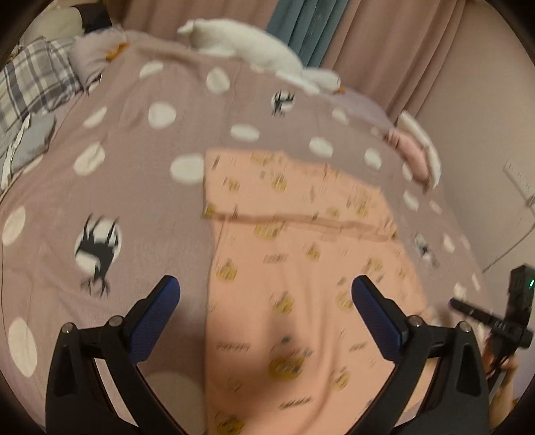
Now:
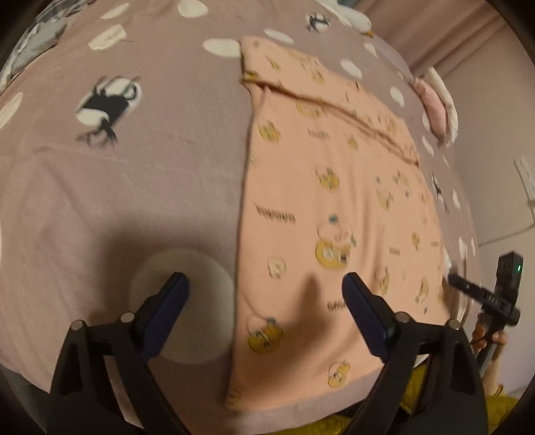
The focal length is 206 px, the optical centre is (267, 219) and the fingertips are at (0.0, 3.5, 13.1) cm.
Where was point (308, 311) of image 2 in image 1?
[264, 411]
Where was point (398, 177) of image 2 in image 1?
[369, 265]
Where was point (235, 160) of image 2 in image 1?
[198, 306]
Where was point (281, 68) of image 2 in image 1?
[240, 186]
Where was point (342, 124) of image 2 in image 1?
[303, 234]
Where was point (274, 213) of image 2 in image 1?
[230, 345]
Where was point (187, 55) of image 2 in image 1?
[156, 187]
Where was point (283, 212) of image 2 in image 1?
[238, 343]
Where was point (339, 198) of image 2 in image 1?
[294, 318]
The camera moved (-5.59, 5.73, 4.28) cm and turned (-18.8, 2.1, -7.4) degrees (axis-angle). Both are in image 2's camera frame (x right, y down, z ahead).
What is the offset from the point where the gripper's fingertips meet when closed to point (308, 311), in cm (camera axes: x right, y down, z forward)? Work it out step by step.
In image 1: (264, 411)
Lens distortion: too large to triangulate
Depth by eye: about 12.8 cm
Right of the camera: about 2.8 cm
Down from the camera: about 6.3 cm
From the fingertips = (right, down, depth) - fingertips = (2.8, 6.3, 12.8) - (0.0, 3.5, 13.1) = (2.8, 2.8, -0.3) cm
Would closing now pinch that exact spot? no
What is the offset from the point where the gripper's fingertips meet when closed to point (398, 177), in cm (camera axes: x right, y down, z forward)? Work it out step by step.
In image 1: (369, 265)
Lens distortion: too large to triangulate
Depth by eye: about 26.2 cm
Right of the camera: about 19.9 cm
Down from the camera: about -6.4 cm
From the fingertips = (right, down, depth) - fingertips = (19.9, -6.4, 26.2) - (0.0, 3.5, 13.1) = (19.9, -9.9, 13.1) cm
Would closing now pinch that exact spot? no
